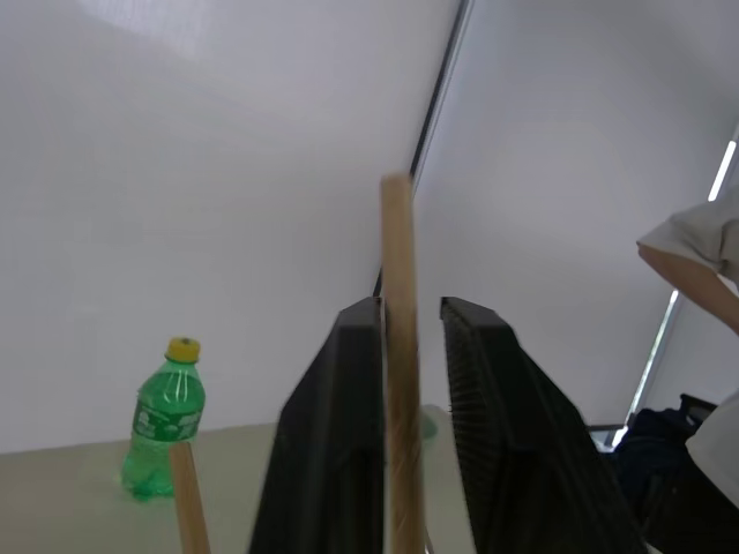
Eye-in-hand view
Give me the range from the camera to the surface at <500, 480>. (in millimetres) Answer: Around 63mm
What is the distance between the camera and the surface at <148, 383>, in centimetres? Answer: Around 45.6cm
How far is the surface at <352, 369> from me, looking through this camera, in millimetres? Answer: Around 68mm
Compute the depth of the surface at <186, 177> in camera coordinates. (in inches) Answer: Around 21.6in
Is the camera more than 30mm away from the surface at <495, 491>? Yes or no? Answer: Yes
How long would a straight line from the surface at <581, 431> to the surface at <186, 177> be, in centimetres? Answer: Around 56.7cm
